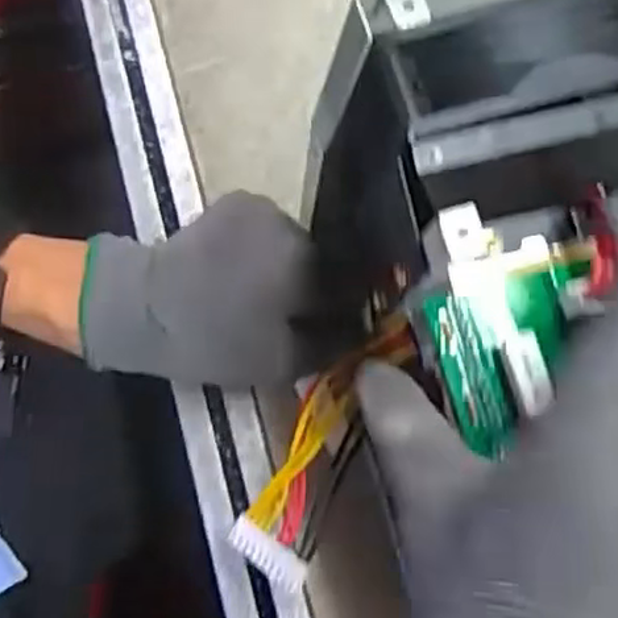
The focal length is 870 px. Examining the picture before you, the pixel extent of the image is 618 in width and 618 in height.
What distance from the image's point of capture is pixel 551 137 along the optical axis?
268 mm

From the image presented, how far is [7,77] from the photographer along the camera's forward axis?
39.95 inches

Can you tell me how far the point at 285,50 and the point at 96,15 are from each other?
11.6cm

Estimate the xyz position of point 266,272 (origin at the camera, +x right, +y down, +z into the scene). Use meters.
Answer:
(-0.019, -0.017, 0.380)

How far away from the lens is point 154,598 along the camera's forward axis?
62.7cm

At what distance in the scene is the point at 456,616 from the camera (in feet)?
0.674

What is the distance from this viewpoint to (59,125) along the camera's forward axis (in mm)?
1111

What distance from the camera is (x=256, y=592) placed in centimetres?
44.4

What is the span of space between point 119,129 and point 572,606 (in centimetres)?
37.7

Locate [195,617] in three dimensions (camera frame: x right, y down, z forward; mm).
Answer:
(-80, 214, 627)

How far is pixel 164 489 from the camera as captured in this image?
640 millimetres

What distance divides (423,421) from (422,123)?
0.299 ft

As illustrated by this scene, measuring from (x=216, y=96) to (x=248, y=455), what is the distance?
204 millimetres

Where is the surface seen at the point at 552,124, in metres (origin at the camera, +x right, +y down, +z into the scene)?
(0.075, -0.058, 0.268)

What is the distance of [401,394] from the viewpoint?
26.3 cm

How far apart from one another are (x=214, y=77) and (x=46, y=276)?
0.169m

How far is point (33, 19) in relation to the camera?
92.9 cm
